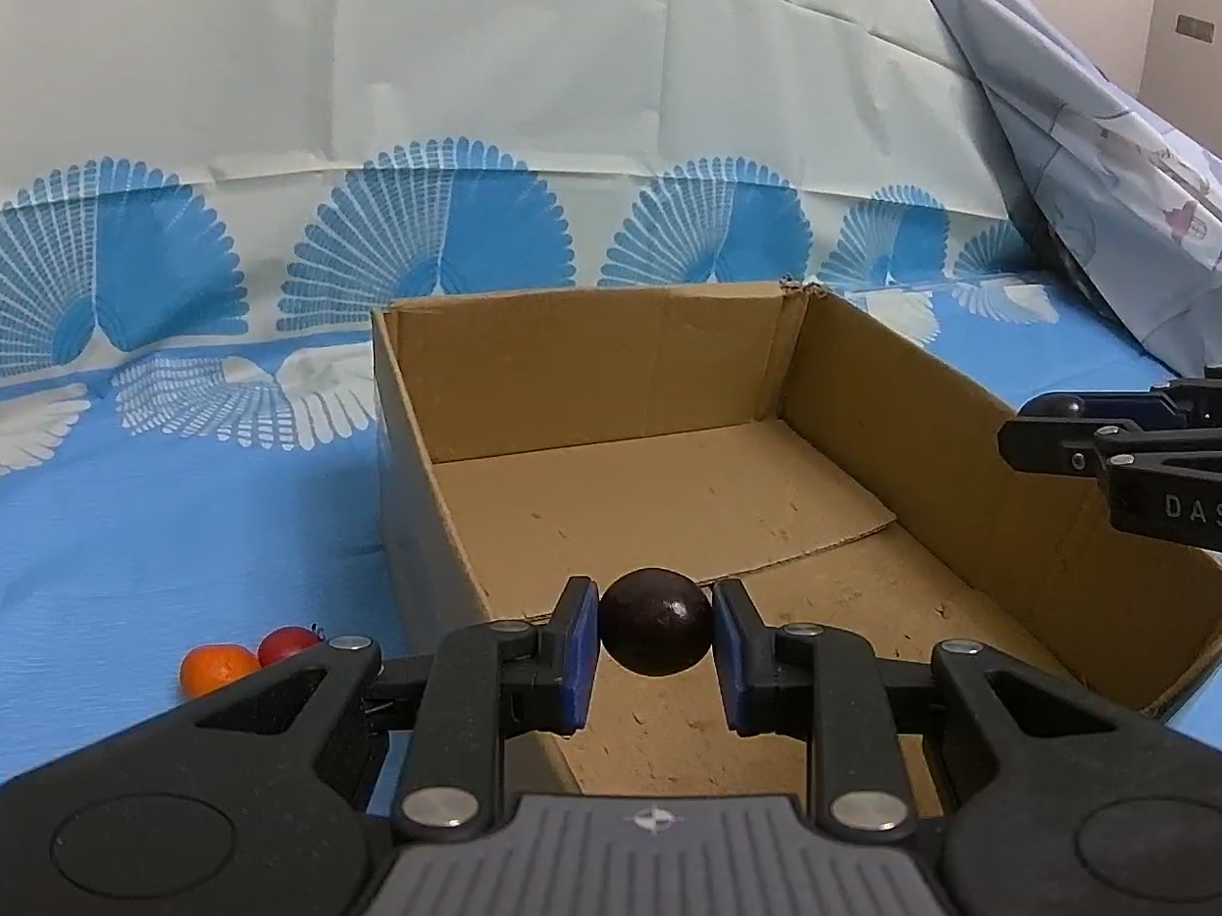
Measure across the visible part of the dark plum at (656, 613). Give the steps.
Real span ≈ 2.2 cm
Edge pixels: (656, 568), (656, 677)
Apparent span = 677 - 568 = 109 px
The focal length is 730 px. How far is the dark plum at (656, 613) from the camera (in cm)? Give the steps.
Depth = focal length · real span / apparent span = 730 · 2.2 / 109 = 14.7 cm
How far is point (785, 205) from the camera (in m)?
0.777
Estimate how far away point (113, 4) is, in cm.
36.6
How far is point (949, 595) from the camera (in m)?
0.370
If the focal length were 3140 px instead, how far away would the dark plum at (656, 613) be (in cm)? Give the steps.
Depth = focal length · real span / apparent span = 3140 · 2.2 / 109 = 63.4 cm
